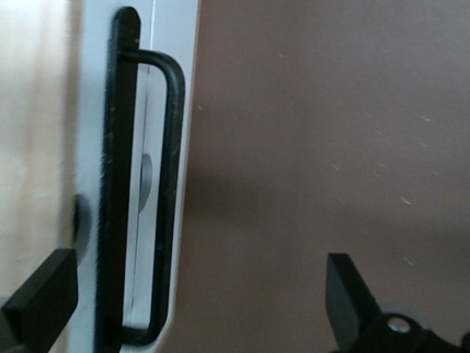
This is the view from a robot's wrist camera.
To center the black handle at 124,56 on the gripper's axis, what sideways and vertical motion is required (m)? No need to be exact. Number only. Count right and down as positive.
(-0.04, -0.09)

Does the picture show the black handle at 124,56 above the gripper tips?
yes

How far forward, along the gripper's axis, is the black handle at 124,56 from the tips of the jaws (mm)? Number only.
46

